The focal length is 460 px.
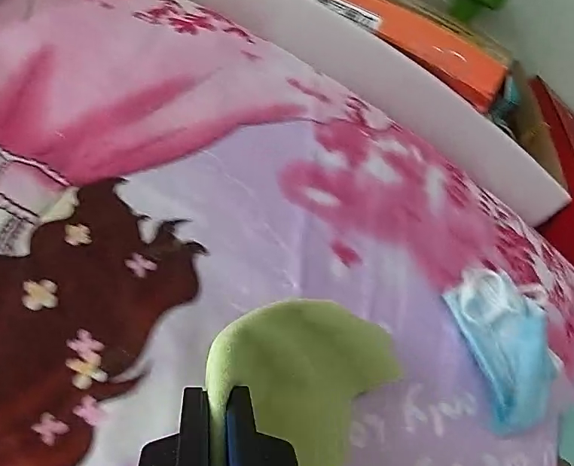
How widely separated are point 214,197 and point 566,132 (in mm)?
485

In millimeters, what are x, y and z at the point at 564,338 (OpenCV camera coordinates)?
(229, 76, 321)

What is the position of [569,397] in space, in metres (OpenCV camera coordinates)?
(0.221, 0.115, 0.290)

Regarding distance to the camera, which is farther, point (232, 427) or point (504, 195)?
point (504, 195)

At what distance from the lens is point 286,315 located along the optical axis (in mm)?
145

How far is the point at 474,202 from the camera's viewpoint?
1.128ft

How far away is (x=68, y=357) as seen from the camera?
0.145 metres

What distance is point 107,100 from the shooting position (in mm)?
218

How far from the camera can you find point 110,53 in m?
0.239

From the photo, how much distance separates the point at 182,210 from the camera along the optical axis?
0.667 ft

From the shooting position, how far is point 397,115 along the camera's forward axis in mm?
369

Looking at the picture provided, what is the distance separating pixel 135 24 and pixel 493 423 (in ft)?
1.063

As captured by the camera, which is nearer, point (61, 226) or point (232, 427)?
point (232, 427)

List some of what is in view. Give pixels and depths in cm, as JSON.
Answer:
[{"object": "green cloth", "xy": [298, 367], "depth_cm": 14.0}]

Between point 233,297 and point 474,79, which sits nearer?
point 233,297

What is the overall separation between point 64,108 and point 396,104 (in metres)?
0.258

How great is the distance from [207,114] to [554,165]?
374mm

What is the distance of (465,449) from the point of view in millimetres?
215
